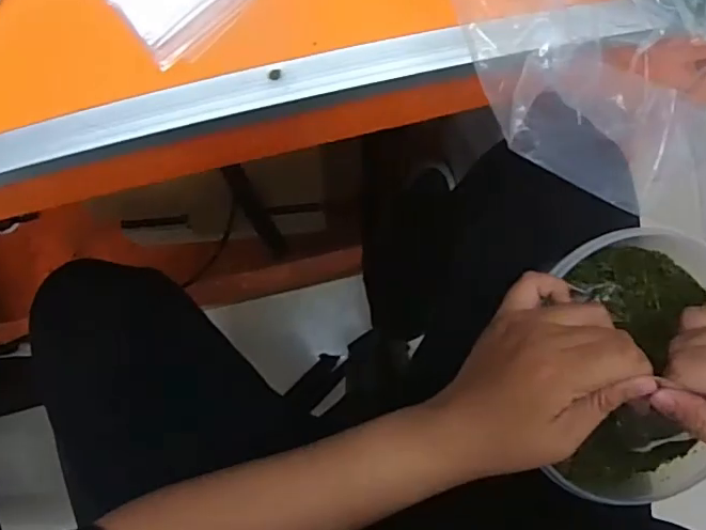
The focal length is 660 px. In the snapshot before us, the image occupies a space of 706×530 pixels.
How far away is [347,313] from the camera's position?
1.26 m

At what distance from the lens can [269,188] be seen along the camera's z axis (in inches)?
29.45

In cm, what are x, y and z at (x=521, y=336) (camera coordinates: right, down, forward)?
(8.3, 3.7, 31.9)

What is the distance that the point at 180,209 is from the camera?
750mm

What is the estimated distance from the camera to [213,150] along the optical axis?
31.0 cm

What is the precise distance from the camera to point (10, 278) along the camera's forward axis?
3.065 ft

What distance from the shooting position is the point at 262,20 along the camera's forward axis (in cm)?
26.8

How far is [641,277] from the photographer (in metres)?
0.42

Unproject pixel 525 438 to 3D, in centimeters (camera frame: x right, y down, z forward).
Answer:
(8.2, 8.7, 30.7)

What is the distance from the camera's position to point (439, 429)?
0.32 meters

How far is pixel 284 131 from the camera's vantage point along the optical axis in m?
0.31
